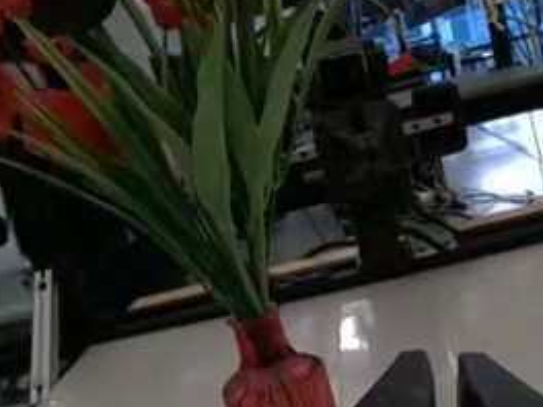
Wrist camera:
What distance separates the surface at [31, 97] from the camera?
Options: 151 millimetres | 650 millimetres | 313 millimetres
313 millimetres

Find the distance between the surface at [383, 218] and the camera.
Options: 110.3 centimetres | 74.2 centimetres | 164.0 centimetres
74.2 centimetres

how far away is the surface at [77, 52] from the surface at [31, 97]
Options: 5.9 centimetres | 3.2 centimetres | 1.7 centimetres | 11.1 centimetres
3.2 centimetres

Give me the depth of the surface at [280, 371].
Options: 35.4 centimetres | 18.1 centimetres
35.4 centimetres

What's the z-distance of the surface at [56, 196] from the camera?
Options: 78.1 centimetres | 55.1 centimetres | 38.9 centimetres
78.1 centimetres

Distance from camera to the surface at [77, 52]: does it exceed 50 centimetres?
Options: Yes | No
No

